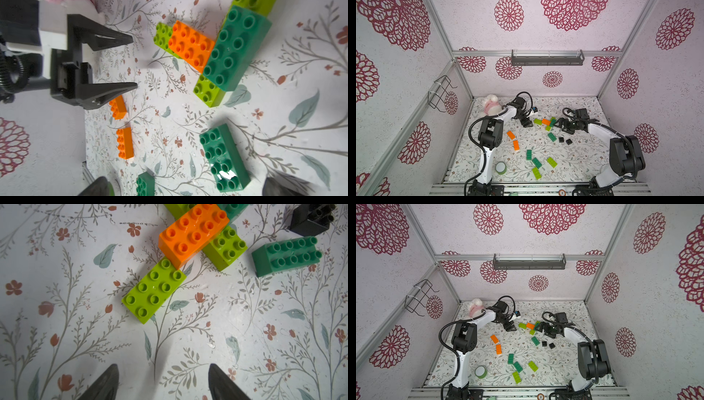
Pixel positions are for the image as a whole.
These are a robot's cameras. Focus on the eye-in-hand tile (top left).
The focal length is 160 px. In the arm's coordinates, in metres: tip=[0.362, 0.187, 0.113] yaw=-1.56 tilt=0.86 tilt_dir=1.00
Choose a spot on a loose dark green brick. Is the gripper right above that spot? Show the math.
Loose dark green brick: pixel (225, 157)
Going straight down, the gripper lands at: (253, 146)
Offset right in the image ≈ -0.023 m
Offset up in the image ≈ -0.013 m
Image right, in the arm's axes = (cos(yaw), sin(yaw)) = (cos(-1.56), sin(-1.56)) = (0.011, -1.000)
Image up, in the arm's axes = (-sin(yaw), cos(yaw)) = (1.000, 0.011)
Move = offset right · image right + offset up · image up = -0.023 · (0.011, -1.000) + (-0.013) · (1.000, 0.011) = (-0.013, 0.023) m
New position = tip + move = (0.362, 0.187) + (-0.013, 0.023) = (0.349, 0.210) m
Distance to move = √((-0.013)² + 0.023²) = 0.026 m
Lined up (within 0.02 m)? 0.026 ≥ 0.02, so no
